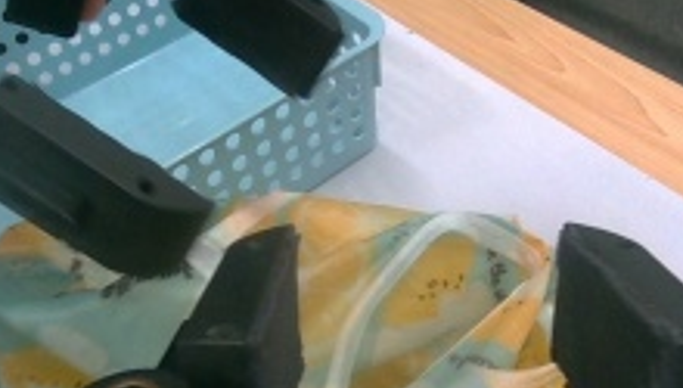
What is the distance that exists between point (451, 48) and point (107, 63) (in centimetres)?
24.8

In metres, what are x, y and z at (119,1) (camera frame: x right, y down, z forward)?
(-0.150, -0.130, 0.473)

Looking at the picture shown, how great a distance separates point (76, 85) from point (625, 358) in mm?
469

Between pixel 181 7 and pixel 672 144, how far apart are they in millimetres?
341

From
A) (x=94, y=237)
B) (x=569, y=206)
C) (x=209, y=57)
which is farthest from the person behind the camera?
(x=209, y=57)

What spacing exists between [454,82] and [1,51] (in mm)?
297

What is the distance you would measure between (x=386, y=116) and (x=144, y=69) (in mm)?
184

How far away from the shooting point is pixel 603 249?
0.093m

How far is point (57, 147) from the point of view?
93 mm

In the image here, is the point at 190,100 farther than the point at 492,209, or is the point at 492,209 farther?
the point at 190,100

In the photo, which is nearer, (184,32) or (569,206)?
(569,206)

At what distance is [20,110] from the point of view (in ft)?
0.336

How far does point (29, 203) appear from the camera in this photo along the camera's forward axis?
0.328 feet

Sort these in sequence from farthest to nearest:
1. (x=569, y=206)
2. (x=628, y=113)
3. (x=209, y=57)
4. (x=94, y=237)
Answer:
(x=209, y=57)
(x=628, y=113)
(x=569, y=206)
(x=94, y=237)

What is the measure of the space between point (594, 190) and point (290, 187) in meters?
0.169

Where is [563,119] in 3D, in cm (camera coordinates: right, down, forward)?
(14.6, -4.8, 44.1)

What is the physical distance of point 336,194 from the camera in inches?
15.47

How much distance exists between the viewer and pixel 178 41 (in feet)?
1.675

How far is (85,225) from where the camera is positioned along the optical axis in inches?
3.87

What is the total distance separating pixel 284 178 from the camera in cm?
37.2

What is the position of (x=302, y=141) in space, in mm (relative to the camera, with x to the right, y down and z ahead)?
(-20, -27, 364)

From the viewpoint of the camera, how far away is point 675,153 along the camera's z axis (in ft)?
1.340
